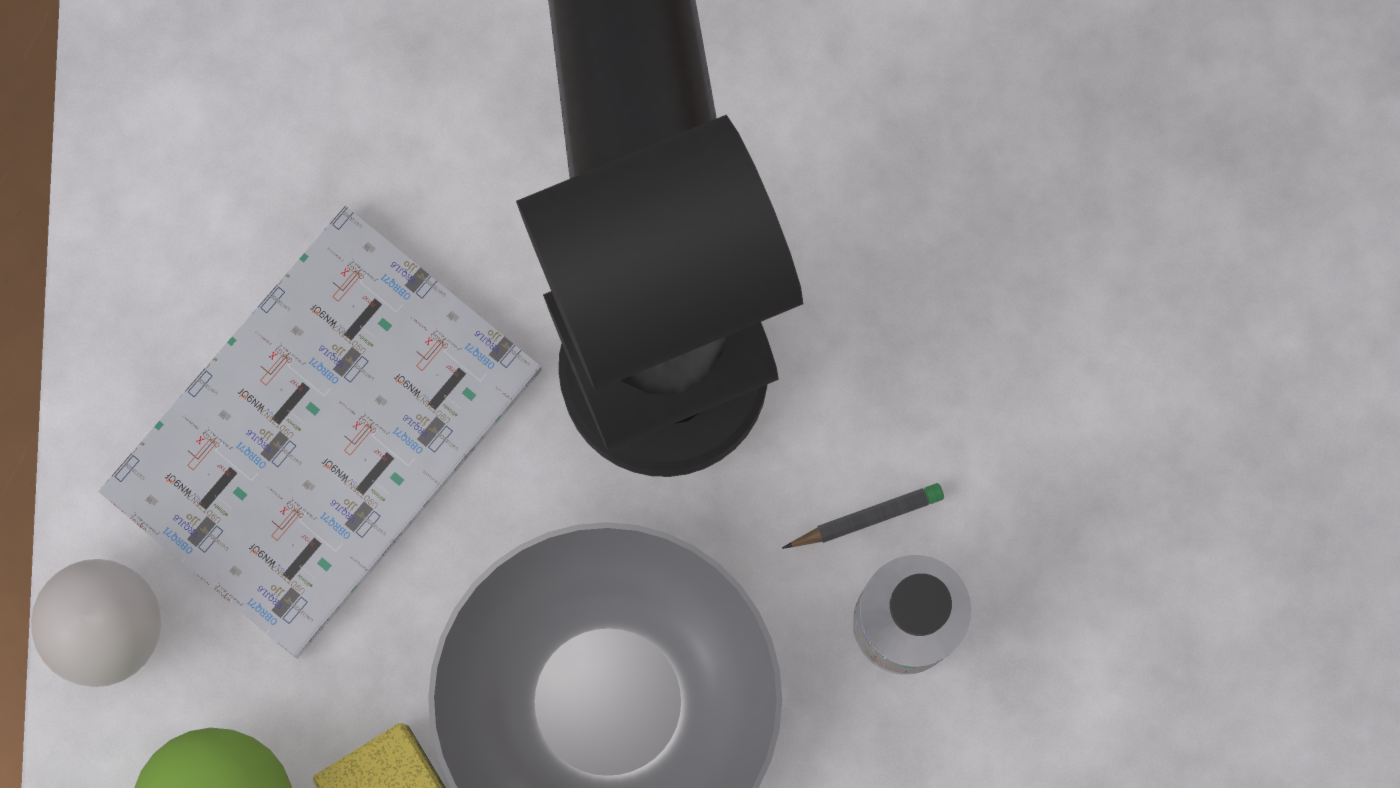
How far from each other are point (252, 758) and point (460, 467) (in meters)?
0.195

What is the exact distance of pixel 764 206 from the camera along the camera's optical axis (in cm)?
112.6

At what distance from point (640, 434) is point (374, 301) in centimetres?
20.4

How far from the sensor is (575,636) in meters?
1.514

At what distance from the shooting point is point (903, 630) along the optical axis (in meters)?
1.404

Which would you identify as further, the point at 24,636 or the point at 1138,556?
the point at 24,636

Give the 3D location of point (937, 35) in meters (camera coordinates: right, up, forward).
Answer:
(0.131, 0.198, 1.568)

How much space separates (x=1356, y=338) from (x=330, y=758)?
0.596m

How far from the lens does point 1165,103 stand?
1561 mm

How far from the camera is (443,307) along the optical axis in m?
1.533

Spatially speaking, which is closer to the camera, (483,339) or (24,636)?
(483,339)

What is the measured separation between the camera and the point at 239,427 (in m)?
1.523

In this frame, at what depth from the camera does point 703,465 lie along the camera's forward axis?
1511 millimetres

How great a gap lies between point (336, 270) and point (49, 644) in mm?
251

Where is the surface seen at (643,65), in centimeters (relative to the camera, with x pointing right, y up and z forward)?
(-2.4, 13.9, 119.9)

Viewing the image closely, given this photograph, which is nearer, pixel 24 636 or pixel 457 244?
pixel 457 244

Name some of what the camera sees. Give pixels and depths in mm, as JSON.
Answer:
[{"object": "bowl", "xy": [605, 669], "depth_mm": 1511}, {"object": "pencil", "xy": [871, 516], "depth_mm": 1518}]

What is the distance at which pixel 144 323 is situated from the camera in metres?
1.545
